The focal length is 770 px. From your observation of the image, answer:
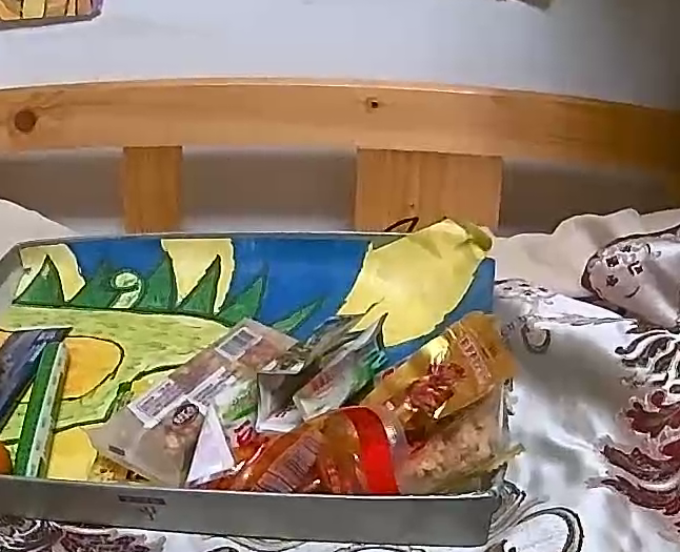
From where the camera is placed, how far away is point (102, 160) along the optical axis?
2.068ft

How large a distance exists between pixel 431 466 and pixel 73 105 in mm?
430

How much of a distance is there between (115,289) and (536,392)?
306 millimetres

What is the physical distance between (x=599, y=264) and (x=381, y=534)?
9.24 inches

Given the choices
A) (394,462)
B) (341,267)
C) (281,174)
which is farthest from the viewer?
(281,174)

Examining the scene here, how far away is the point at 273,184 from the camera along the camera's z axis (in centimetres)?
65.2

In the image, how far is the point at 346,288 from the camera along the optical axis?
543 mm

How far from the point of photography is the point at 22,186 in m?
0.635

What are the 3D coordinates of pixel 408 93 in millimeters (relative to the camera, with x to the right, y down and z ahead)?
(55, -145, 609)

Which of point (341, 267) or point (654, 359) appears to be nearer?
point (654, 359)

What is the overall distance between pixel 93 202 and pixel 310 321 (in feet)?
0.797

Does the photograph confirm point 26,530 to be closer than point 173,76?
Yes

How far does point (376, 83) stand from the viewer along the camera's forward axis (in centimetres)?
61.2

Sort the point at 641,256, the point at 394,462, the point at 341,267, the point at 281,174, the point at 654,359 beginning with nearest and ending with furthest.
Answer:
the point at 394,462 → the point at 654,359 → the point at 641,256 → the point at 341,267 → the point at 281,174

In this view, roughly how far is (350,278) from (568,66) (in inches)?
11.94

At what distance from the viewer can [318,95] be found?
1.998 ft

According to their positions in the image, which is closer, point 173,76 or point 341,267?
point 341,267

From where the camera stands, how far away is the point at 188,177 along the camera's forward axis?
64.2cm

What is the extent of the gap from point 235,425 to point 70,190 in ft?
1.131

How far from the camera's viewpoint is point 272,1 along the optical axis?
655 mm

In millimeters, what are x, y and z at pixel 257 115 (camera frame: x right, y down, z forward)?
(-63, -128, 612)

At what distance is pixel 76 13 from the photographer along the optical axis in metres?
0.650

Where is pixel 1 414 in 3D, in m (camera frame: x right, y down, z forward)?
(-0.202, 0.079, 0.436)
